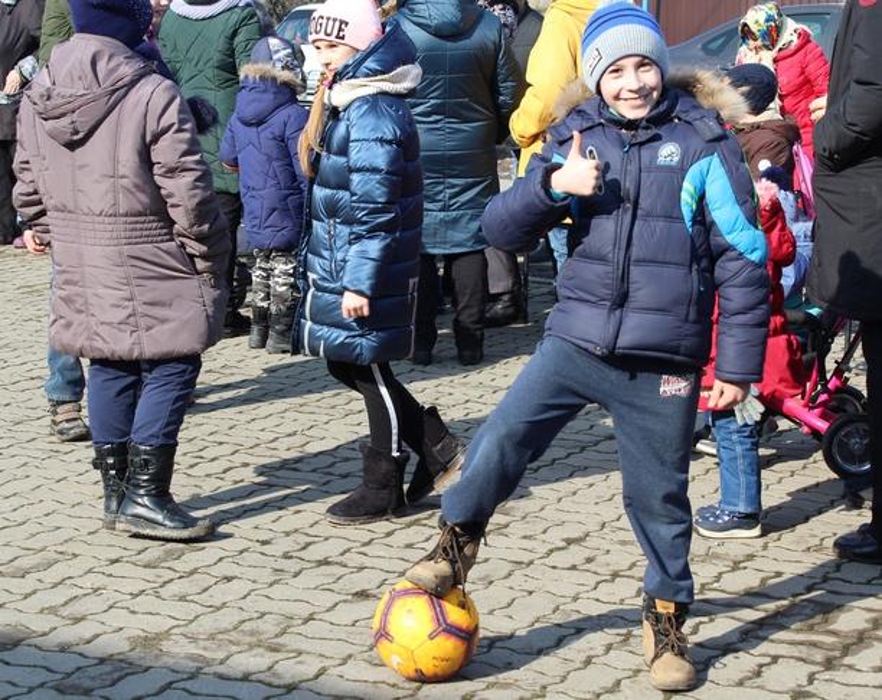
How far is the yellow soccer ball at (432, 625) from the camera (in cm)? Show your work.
Edges: (372, 630), (479, 630)
Actual span ≈ 30.5 cm
Span in pixels = 479 - 372 = 107 px
Focal length ≈ 2480 px
Depth = focal length × actual span / span in pixels = 2480 × 30.5 / 107 = 706.9 cm
